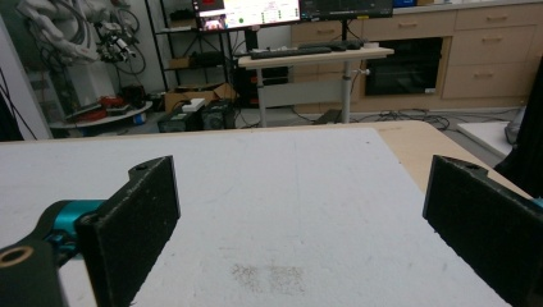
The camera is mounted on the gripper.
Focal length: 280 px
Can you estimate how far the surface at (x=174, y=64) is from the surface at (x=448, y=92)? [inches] 105.2
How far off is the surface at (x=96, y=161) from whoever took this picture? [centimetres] 39.7
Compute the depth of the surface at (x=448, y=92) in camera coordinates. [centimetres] 241.6
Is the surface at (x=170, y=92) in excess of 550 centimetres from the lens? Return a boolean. false
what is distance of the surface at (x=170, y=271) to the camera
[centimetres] 20.8
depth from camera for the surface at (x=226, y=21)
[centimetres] 158.9
